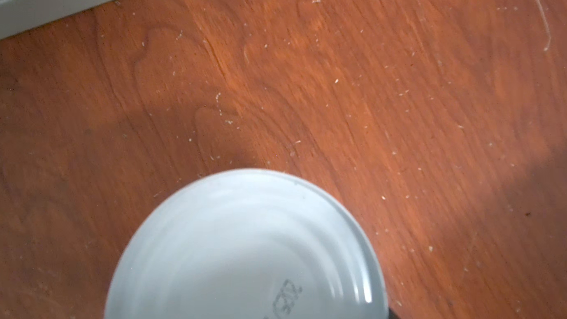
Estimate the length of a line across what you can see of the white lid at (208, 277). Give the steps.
Actual span ≈ 7.3 cm
Edge pixels: (113, 277), (382, 277)
Span in pixels = 382 - 113 = 269 px
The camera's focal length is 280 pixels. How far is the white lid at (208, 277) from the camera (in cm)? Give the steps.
Depth = focal length * actual span / span in pixels = 280 * 7.3 / 269 = 7.6 cm
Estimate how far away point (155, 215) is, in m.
0.074
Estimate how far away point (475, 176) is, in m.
0.158
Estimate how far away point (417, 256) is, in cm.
14.9
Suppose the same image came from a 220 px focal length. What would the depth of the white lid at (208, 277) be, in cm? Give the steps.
Depth = focal length * actual span / span in pixels = 220 * 7.3 / 269 = 6.0 cm
